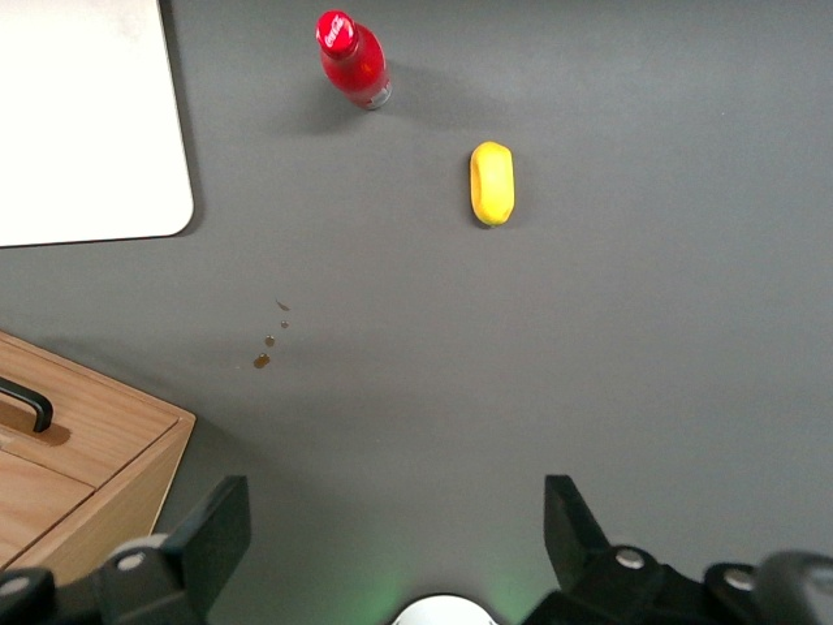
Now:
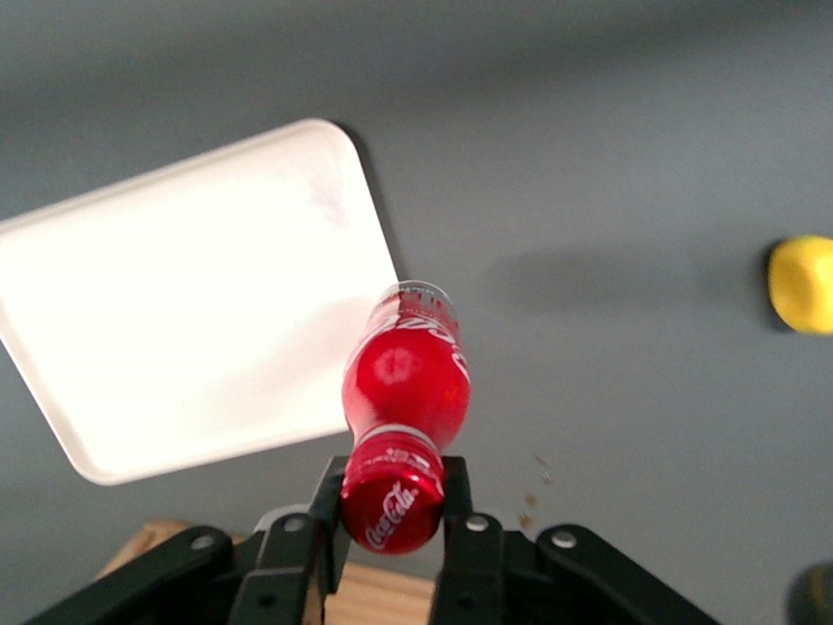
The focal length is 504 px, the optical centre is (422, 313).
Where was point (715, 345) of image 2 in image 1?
[427, 229]
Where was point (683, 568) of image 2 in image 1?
[390, 430]
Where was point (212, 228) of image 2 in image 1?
[27, 33]
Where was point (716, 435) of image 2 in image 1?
[423, 310]
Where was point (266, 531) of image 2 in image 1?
on the gripper
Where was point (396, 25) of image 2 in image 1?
out of view
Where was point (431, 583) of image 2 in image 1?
[173, 405]
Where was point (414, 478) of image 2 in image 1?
moved
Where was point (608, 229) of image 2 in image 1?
[351, 111]
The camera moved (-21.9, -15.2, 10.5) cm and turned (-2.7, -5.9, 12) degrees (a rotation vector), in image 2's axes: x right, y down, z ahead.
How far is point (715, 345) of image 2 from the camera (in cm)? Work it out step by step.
In image 1: (427, 229)
Lens distortion: small
With the camera's turn undone = (427, 229) rotated by (2.7, 5.9, -12) degrees = (459, 199)
Disparity in x = 459 - 715 = -256 px
Pixels from centre = 459 - 422 = 37 px
Depth = (focal length · move right - pixels from centre · move ahead) / disparity = (504 · (-21.9) - 37 · 10.5) / (-256) = (-11037.6 - 388.5) / (-256) = -11426.1 / (-256) = 44.6 cm
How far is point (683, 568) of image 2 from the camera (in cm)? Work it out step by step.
In image 1: (390, 430)
Lens distortion: small
With the camera's turn undone = (390, 430) rotated by (2.7, 5.9, -12) degrees = (464, 404)
Disparity in x = 464 - 683 = -219 px
Pixels from centre = 464 - 422 = 42 px
Depth = (focal length · move right - pixels from centre · move ahead) / disparity = (504 · (-21.9) - 42 · 10.5) / (-219) = (-11037.6 - 441) / (-219) = -11478.6 / (-219) = 52.4 cm
